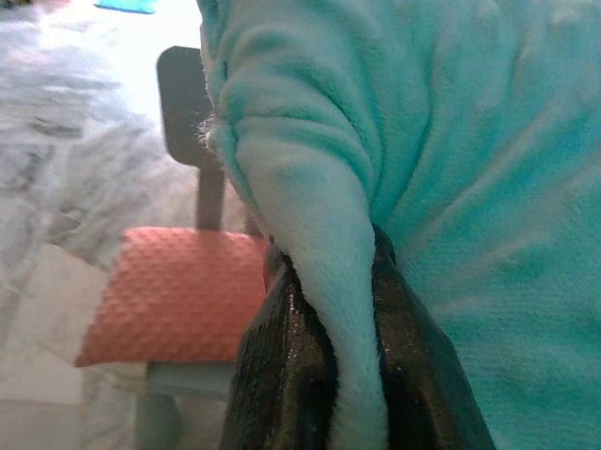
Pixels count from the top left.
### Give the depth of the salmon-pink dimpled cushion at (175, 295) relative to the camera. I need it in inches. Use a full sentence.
The estimated depth of the salmon-pink dimpled cushion at (175, 295) from the camera is 22.2 in.

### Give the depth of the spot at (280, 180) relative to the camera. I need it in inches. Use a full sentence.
The estimated depth of the spot at (280, 180) from the camera is 2.9 in.

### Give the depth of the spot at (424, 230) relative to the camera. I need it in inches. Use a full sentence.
The estimated depth of the spot at (424, 230) from the camera is 4.0 in.

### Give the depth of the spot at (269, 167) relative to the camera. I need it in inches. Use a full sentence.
The estimated depth of the spot at (269, 167) from the camera is 3.1 in.

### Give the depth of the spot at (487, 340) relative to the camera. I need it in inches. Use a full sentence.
The estimated depth of the spot at (487, 340) from the camera is 3.3 in.

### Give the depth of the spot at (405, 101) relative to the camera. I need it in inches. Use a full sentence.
The estimated depth of the spot at (405, 101) from the camera is 4.2 in.

